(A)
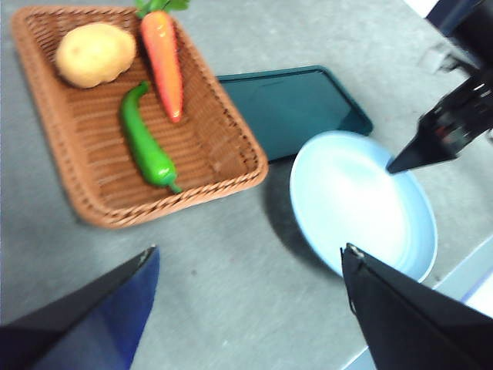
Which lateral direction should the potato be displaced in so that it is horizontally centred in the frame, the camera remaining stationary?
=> Right.
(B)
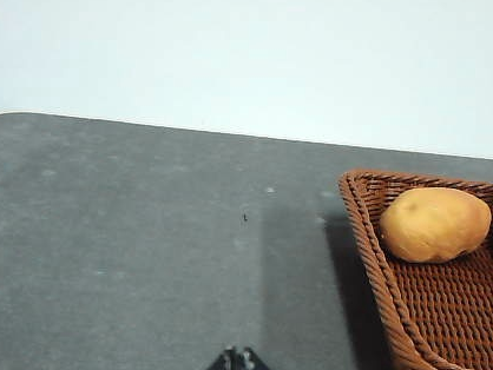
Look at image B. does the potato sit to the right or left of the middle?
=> Right.
